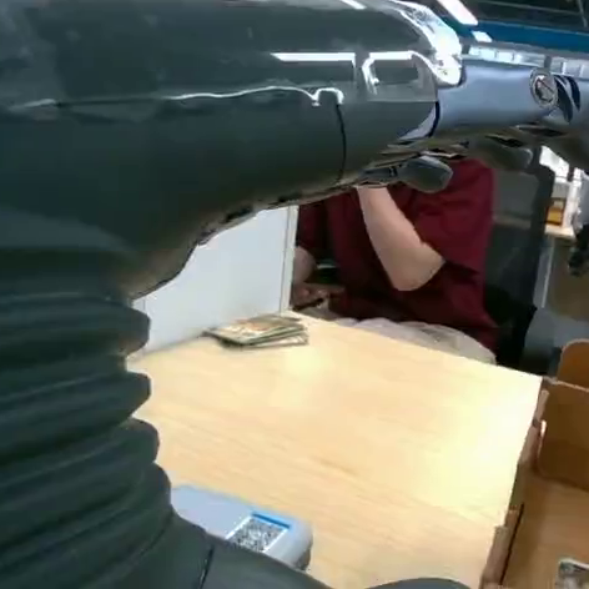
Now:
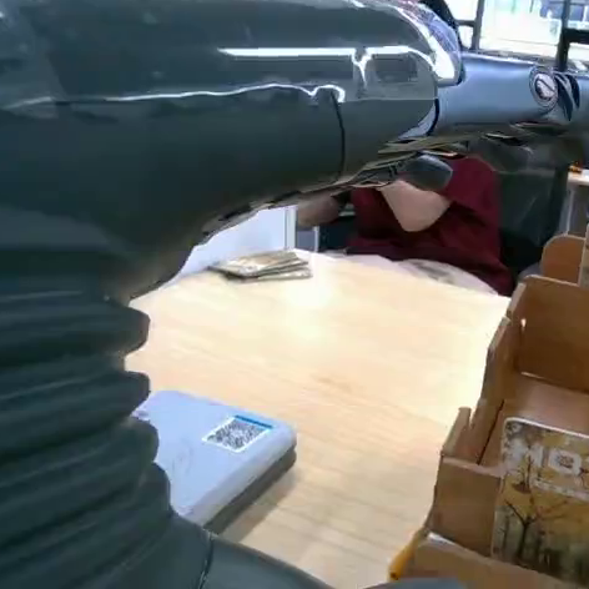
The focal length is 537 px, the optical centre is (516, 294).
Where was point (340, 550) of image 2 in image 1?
out of view
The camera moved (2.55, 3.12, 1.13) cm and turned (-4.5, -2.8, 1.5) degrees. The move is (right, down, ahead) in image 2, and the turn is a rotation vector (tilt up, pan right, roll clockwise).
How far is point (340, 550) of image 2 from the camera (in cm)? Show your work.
Same point in image 1: out of view, so can't triangulate
Depth ≈ 23.2 cm
